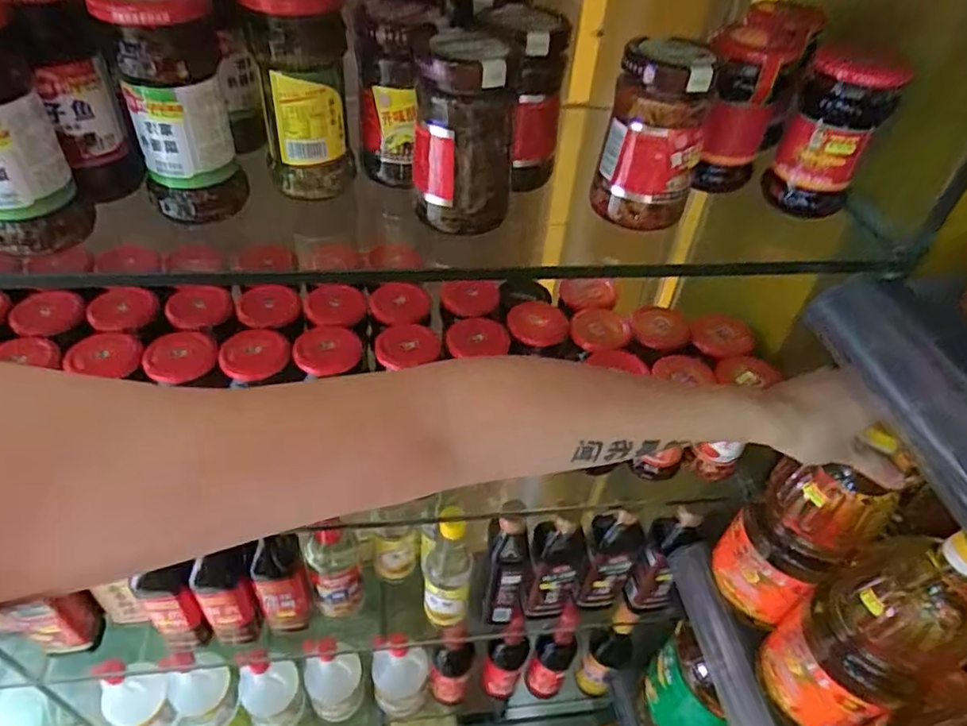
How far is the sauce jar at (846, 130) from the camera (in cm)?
48.2
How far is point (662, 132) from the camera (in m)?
0.413
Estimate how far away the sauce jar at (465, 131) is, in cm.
42.0
